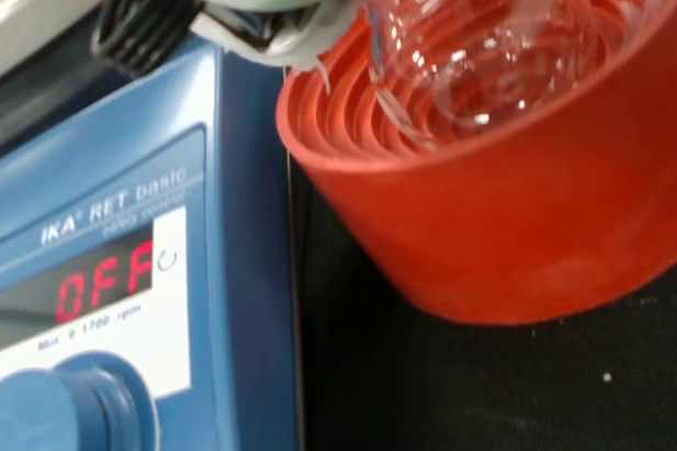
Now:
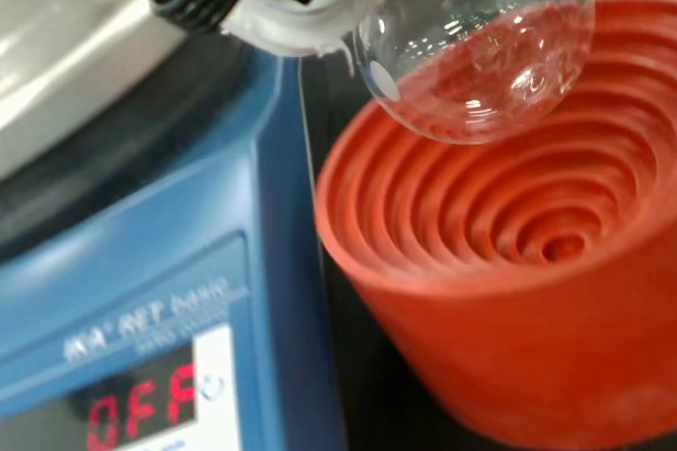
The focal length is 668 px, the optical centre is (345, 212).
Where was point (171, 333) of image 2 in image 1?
[133, 216]
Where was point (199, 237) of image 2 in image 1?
[162, 130]
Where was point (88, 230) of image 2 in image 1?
[64, 130]
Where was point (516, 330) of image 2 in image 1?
[444, 200]
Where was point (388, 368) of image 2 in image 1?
[353, 266]
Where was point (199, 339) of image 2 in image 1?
[157, 220]
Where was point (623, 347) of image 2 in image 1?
[547, 215]
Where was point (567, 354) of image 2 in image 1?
[495, 224]
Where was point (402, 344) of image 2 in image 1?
[353, 229]
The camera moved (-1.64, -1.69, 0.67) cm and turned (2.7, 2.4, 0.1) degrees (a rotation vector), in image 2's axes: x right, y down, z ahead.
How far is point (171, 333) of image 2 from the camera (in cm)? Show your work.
Match in image 1: (133, 216)
Lens distortion: small
With the camera's turn undone = (133, 216) rotated by (-2.7, -2.4, -0.1) degrees = (101, 248)
Disparity in y = 248 - 333 = -85 px
Pixels from centre = 248 - 212 = 36 px
Depth = (focal length * move down - pixels from centre * move ahead) / disparity = (668 * (-1.69) - 36 * 0.67) / (-85) = (-1128.92 - 24.12) / (-85) = -1153.04 / (-85) = 13.6 cm
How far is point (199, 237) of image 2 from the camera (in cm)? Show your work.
Match in image 1: (162, 130)
Lens distortion: small
With the camera's turn undone = (162, 130) rotated by (-2.7, -2.4, -0.1) degrees = (132, 161)
Disparity in y = 161 - 237 = -76 px
Pixels from centre = 161 - 212 = -51 px
Depth = (focal length * move down - pixels from centre * move ahead) / disparity = (668 * (-1.69) - (-51) * 0.67) / (-76) = (-1128.92 - (-34.17)) / (-76) = -1094.75 / (-76) = 14.4 cm
